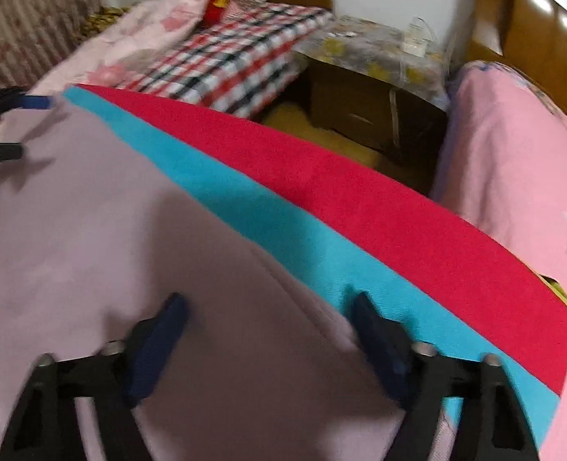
Input: Is the gap between the camera and point (341, 165) smaller than 10 in?
(A) Yes
(B) No
Output: A
Input: how far away is point (182, 442) from the camera in this shot
(A) 1.8 in
(B) 0.9 in
(C) 3.3 in
Output: C
Input: Give me the range from the camera to point (428, 94).
(A) 37.9 in
(B) 24.1 in
Output: B
Input: What's the range from the camera to point (176, 148)?
(A) 2.6 in
(B) 12.2 in
(C) 7.2 in
(D) 4.3 in
Output: C
Input: What's the depth of point (196, 280) in this frame?
(A) 2.9 in
(B) 4.8 in
(C) 8.0 in
Output: B
Input: As seen in the photo, which lies farther from the camera: point (371, 326) or point (401, 136)?
(A) point (371, 326)
(B) point (401, 136)
Output: B
